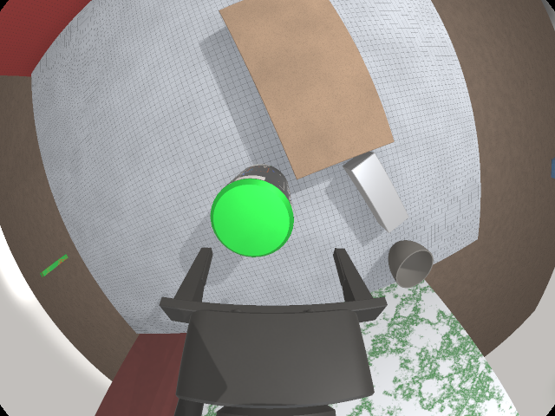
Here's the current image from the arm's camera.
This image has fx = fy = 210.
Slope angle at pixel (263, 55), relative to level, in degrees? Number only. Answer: 0
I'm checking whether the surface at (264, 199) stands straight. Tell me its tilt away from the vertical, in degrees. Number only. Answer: 90
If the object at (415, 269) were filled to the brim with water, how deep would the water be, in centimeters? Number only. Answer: 5.0
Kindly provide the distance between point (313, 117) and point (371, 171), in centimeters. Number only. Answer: 9.3
